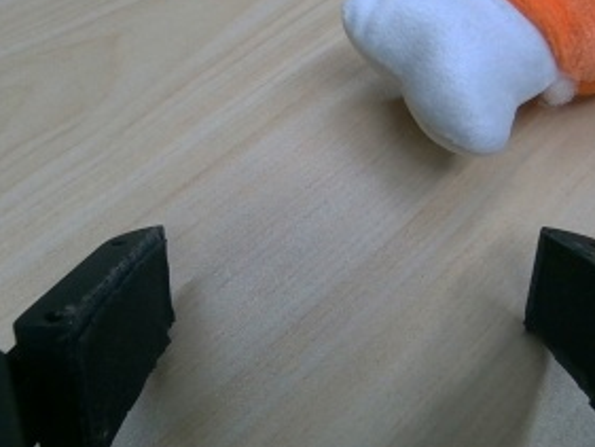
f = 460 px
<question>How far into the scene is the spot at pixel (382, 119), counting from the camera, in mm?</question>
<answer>132 mm.</answer>
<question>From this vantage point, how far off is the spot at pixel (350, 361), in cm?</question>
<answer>10.1 cm.</answer>
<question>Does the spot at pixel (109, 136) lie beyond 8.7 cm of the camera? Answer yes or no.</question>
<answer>Yes.</answer>
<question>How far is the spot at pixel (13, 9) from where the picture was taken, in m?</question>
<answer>0.158 m.</answer>
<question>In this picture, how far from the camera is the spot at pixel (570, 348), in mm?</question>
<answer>79 mm.</answer>
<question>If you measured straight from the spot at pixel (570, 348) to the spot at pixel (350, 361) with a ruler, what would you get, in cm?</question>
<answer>4.3 cm.</answer>
